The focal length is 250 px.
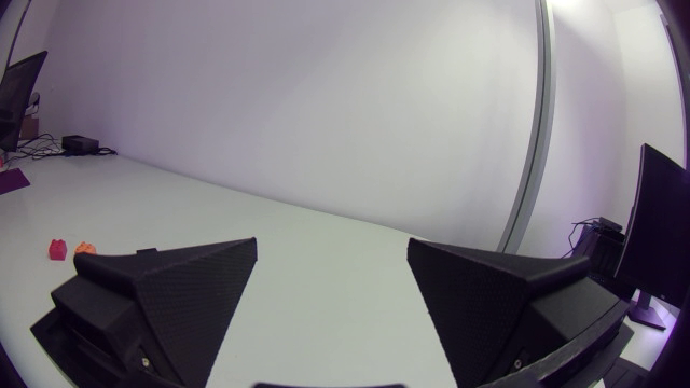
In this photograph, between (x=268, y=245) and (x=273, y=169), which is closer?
(x=268, y=245)

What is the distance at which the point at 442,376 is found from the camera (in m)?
0.217

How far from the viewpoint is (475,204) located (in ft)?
2.603

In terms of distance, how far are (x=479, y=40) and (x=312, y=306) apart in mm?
967

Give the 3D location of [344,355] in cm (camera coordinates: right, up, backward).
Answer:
(1.0, -21.5, -24.9)

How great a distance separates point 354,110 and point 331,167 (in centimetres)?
19.5

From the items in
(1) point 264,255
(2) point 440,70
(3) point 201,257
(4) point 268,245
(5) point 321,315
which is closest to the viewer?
(3) point 201,257

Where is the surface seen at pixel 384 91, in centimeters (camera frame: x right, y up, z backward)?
(15.3, 28.6, -73.1)

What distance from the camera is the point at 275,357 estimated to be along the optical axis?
22.2cm

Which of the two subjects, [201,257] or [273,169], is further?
[273,169]

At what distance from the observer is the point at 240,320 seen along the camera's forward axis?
0.865ft

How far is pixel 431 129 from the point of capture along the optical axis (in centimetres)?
75.1

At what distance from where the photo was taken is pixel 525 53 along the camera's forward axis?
2.211 ft

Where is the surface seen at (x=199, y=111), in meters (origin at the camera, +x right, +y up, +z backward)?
(-0.481, 0.248, -0.750)

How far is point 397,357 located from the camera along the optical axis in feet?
0.834

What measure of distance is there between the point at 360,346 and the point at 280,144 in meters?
0.638

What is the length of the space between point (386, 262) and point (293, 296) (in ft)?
0.851

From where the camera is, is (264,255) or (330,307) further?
(264,255)

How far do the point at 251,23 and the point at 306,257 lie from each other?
2.514ft

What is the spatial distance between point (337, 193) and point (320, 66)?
0.415 metres

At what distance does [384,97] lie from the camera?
0.736 meters

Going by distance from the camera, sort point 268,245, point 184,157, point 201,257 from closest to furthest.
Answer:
point 201,257
point 268,245
point 184,157

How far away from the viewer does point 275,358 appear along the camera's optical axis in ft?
0.723
